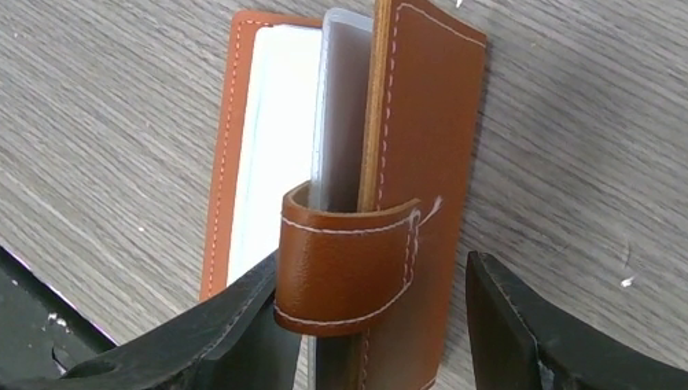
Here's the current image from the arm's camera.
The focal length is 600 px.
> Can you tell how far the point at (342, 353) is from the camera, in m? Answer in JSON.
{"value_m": 0.127}
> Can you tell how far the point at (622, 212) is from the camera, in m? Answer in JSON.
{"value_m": 0.161}
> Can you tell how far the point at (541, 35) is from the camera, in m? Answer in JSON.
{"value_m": 0.166}
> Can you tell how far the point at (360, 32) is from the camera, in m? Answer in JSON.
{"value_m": 0.118}
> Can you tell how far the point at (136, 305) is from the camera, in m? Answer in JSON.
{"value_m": 0.232}
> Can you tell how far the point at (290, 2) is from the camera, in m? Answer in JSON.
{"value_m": 0.197}
